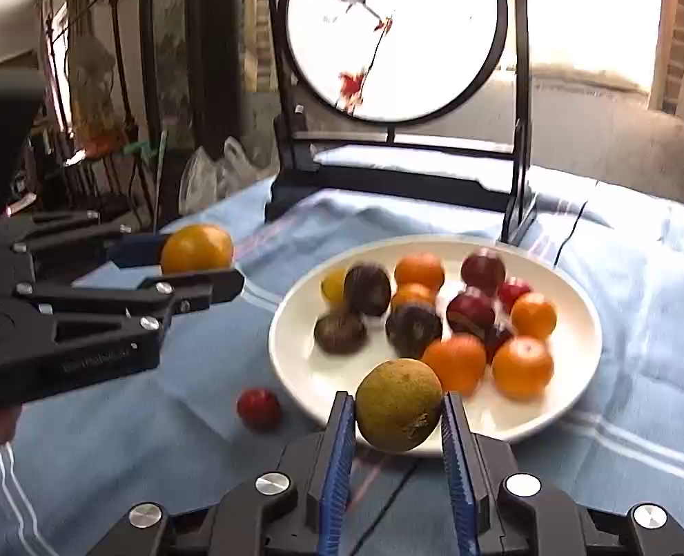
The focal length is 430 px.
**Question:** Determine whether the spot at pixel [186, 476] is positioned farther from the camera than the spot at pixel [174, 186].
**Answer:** No

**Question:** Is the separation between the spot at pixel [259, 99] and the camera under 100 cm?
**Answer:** No

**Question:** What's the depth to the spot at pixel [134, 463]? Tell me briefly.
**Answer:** 26.2 cm or so.

